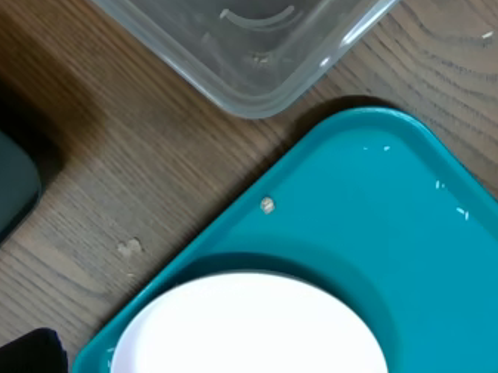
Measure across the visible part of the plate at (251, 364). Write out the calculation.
True size ~ 18.1 cm
Edges: (111, 361), (384, 361)
Apparent size = 384 - 111 = 273 px
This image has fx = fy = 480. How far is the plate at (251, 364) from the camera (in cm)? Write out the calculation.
Distance from the camera = focal length * true size / apparent size = 480 * 18.1 / 273 = 31.8 cm
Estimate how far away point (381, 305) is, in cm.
32.4
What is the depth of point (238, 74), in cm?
27.3
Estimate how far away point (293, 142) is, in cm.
28.9
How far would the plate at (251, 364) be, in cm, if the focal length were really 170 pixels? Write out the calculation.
Distance from the camera = focal length * true size / apparent size = 170 * 18.1 / 273 = 11.3 cm
